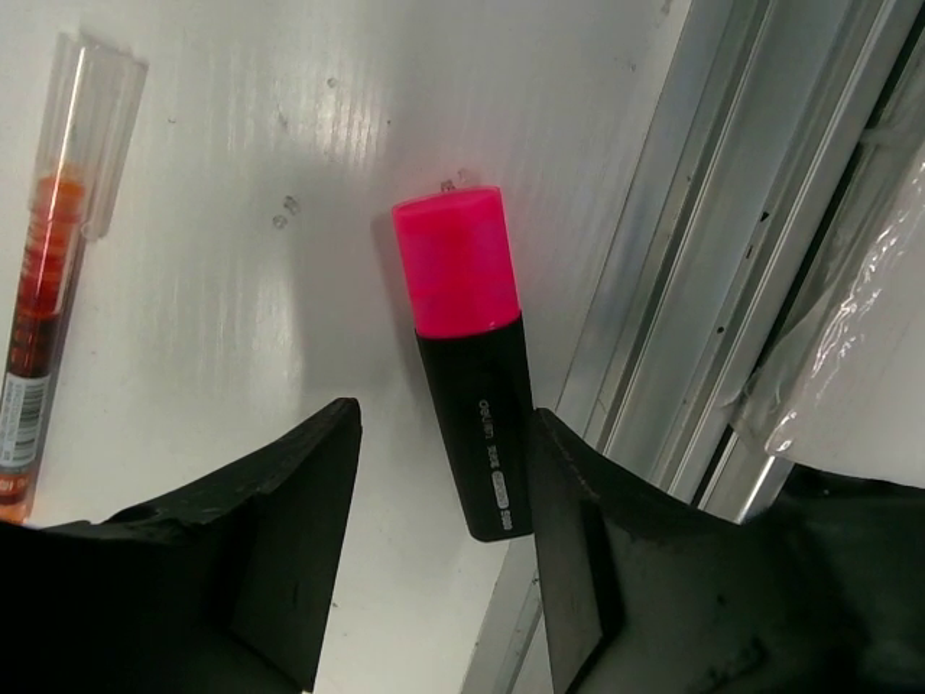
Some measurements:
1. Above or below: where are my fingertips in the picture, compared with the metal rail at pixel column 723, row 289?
below
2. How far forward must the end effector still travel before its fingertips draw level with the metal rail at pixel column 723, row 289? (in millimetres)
37 millimetres
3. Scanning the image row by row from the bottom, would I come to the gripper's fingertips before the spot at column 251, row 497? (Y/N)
N
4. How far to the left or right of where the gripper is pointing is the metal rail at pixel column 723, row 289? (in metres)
0.082 metres to the right
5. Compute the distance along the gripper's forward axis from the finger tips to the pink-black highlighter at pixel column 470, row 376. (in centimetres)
0.6 centimetres
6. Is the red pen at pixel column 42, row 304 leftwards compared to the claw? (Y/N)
Y
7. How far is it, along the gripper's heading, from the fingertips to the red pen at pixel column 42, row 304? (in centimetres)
1.4 centimetres
